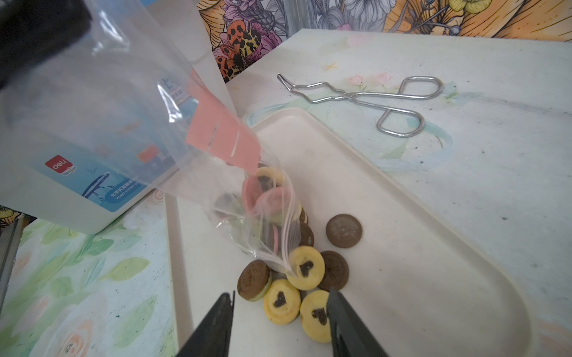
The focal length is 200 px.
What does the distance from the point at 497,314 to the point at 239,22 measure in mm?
599

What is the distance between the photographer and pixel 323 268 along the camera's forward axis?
0.150 meters

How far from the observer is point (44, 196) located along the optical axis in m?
0.212

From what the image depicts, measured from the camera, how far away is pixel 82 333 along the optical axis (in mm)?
196

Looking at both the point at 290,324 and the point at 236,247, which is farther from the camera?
the point at 236,247

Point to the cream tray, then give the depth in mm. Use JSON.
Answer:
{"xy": [417, 247], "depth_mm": 154}

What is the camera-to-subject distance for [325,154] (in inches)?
9.30

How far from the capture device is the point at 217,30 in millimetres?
448

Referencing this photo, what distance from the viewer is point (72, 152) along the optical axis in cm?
21.1

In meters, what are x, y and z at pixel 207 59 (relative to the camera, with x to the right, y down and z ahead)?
(-0.098, -0.158, 0.266)

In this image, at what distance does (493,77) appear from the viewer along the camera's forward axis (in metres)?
0.237

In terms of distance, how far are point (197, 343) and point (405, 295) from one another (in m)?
0.139

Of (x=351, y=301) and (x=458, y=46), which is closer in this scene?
(x=351, y=301)

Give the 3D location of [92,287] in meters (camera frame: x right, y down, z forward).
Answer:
(-0.213, 0.106, 0.226)

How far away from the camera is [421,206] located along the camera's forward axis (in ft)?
0.542

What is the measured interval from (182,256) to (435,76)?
376 mm

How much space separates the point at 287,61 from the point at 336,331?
458 millimetres

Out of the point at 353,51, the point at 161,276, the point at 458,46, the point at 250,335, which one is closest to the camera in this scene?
the point at 250,335

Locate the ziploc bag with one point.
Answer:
(107,101)
